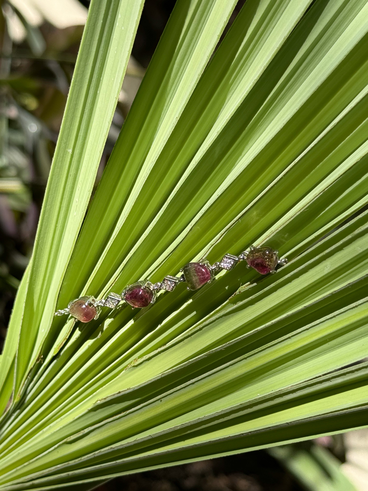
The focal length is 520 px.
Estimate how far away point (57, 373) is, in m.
0.193
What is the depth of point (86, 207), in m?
0.183
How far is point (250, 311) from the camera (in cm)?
16.0
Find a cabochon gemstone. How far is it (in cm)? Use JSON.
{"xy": [262, 259], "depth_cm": 16.1}
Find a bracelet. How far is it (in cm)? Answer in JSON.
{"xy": [170, 283], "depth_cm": 17.8}
